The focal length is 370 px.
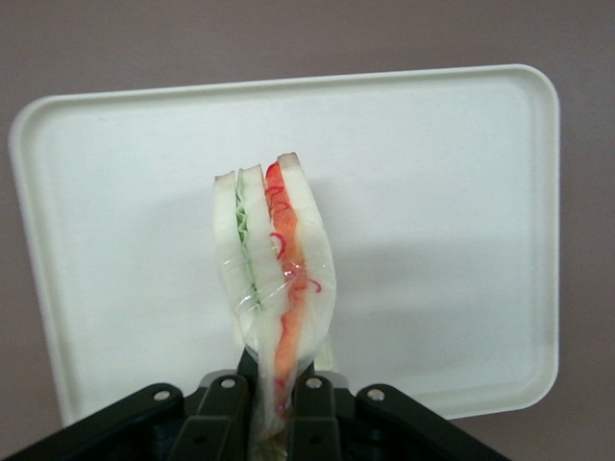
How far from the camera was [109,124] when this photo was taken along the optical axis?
10.01 inches

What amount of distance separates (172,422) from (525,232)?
0.930 ft

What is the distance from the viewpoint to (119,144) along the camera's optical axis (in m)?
0.257

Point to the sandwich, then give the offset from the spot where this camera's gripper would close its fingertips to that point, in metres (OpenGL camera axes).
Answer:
(274, 270), offset (-0.002, 0.038, 0.014)

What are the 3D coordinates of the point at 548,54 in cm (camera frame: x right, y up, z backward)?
(17.7, 13.5, -27.5)

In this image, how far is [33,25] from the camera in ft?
0.806

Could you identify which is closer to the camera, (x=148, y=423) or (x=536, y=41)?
(x=148, y=423)

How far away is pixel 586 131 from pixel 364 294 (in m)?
0.212

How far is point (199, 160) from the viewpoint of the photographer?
263mm

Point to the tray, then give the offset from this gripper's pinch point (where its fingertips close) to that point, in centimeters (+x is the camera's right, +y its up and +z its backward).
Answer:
[452,221], offset (12.1, 6.3, -12.1)

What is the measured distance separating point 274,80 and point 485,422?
320 millimetres

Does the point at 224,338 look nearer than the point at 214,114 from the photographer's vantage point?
No

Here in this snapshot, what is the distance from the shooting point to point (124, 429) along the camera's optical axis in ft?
0.312

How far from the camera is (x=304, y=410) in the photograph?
10.1 centimetres

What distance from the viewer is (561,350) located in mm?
307

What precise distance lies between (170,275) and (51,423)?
0.147m

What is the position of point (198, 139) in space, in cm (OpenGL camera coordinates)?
(-7.8, 6.7, -26.1)

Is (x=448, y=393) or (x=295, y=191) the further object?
(x=448, y=393)

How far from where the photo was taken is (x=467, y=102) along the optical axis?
0.899 feet
